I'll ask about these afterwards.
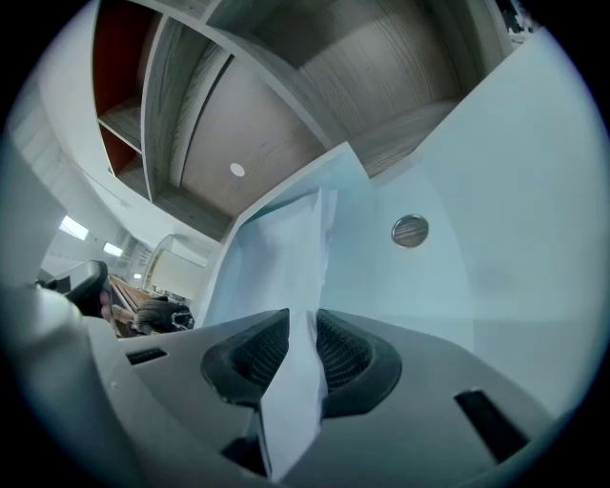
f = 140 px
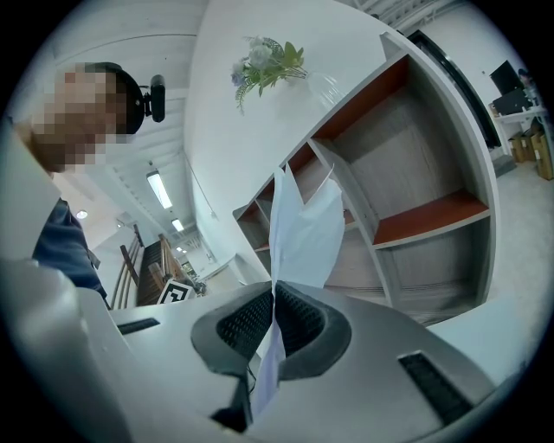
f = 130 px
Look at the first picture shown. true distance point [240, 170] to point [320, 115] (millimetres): 311
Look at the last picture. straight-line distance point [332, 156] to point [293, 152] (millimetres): 92
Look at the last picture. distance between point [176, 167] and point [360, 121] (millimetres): 2715
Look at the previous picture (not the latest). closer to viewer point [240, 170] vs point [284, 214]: point [284, 214]
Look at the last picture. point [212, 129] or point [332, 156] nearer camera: point [332, 156]
